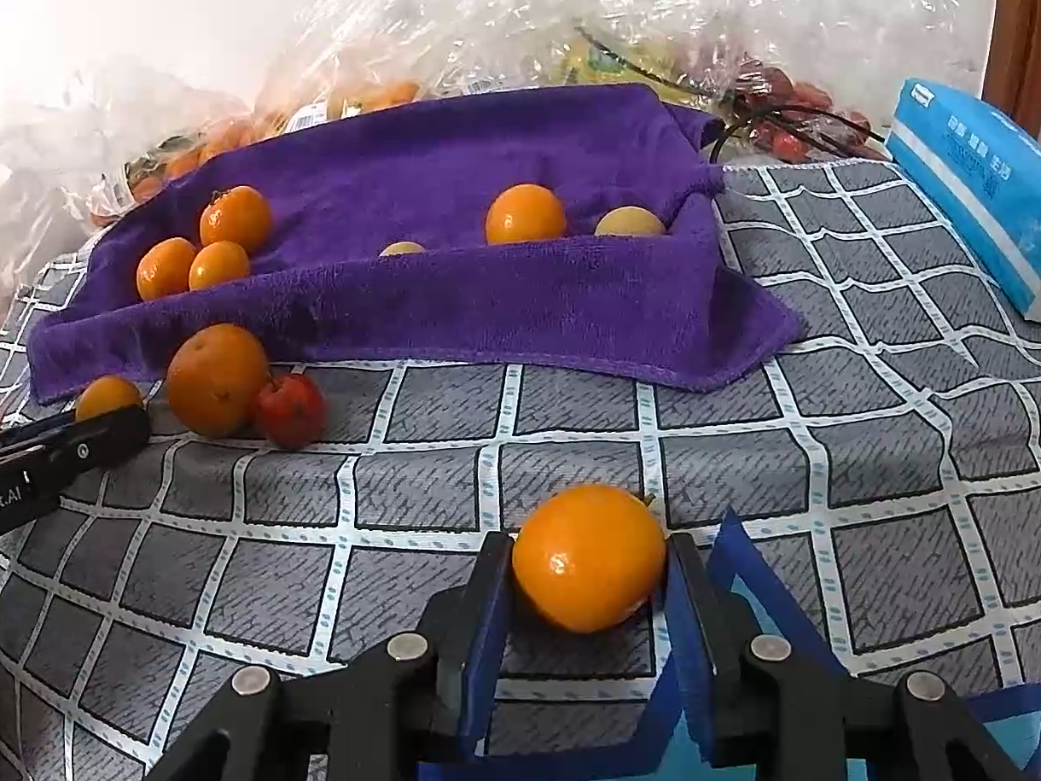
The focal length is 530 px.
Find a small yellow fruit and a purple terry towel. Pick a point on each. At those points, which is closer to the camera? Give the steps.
Small yellow fruit: at (622, 221), depth ≈ 18.2 cm
Purple terry towel: at (655, 310), depth ≈ 15.7 cm
Comparison: 15.7 < 18.2
Answer: purple terry towel
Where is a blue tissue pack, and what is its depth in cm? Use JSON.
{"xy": [963, 136], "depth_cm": 19.0}
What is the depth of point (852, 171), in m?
0.252
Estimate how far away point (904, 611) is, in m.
0.105
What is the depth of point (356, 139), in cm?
29.8
